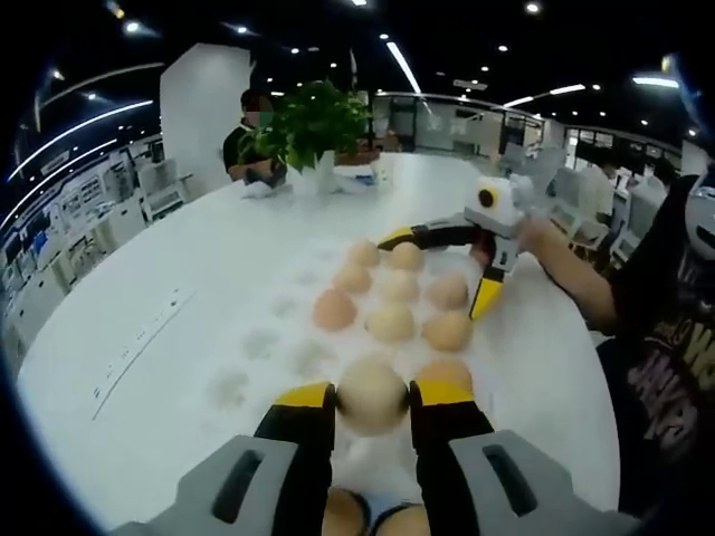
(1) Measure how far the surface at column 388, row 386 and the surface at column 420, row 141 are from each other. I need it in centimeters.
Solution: 595.4 cm
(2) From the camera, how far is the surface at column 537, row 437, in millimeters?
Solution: 126 mm
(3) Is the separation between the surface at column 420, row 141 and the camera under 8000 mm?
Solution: yep
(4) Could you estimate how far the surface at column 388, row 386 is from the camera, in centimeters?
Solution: 10.0 cm
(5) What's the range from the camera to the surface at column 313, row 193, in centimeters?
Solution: 67.1 cm
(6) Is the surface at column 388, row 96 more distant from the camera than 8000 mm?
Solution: nope
